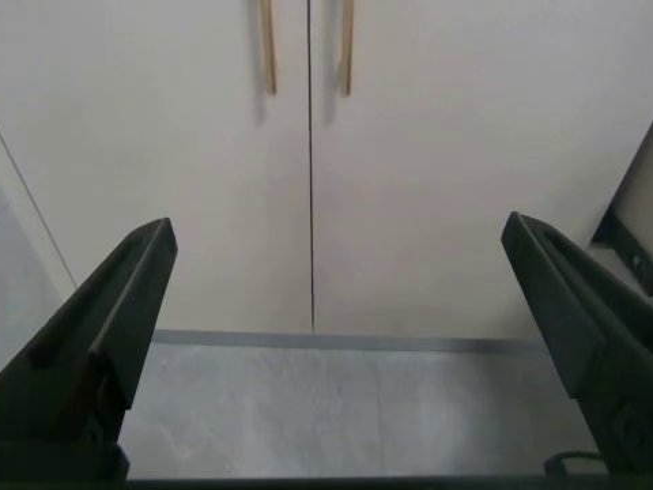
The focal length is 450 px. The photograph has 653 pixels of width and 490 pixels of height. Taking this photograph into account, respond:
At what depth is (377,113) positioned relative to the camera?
1.729 feet

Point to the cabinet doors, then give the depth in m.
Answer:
[310, 150], 0.562 m

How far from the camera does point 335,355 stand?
873 mm

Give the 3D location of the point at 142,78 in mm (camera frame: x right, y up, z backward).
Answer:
(-213, 192, -502)

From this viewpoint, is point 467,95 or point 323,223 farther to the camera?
point 323,223

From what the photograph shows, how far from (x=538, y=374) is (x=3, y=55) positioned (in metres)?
0.972

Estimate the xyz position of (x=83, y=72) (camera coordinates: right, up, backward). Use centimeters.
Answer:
(-28.1, 19.9, -49.8)

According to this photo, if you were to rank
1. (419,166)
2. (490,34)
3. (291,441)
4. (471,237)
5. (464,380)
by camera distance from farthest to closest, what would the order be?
(464,380), (291,441), (471,237), (419,166), (490,34)

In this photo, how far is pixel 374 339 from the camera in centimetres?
86.8

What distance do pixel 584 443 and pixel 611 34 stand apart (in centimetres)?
63.2

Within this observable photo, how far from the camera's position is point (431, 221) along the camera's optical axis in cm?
62.4

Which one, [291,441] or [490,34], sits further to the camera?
[291,441]

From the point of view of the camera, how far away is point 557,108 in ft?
1.699

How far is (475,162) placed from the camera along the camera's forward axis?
0.565 metres

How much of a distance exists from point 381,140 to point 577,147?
24.0 centimetres

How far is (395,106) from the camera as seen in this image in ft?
1.709

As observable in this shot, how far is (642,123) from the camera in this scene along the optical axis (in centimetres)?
52.5

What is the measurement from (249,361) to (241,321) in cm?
13.4
